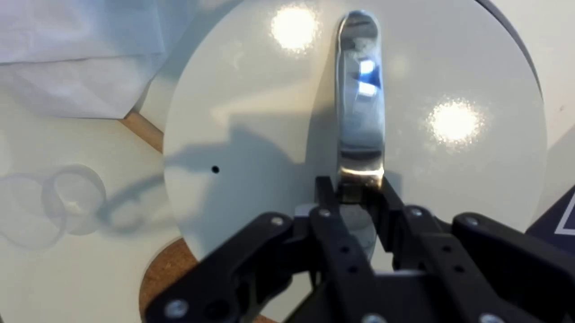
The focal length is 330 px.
depth order the surface at (2, 122) vs the surface at (513, 190) - farther: The surface at (2, 122)
the lid at (413, 112) camera distance: 0.168 m
camera-nearest of the surface at (451, 26) and the surface at (169, 37): The surface at (451, 26)
the lid at (413, 112) to the surface at (194, 160) straight line: 0.116 m
larger camera distance the surface at (147, 206) or the surface at (194, 160): The surface at (147, 206)
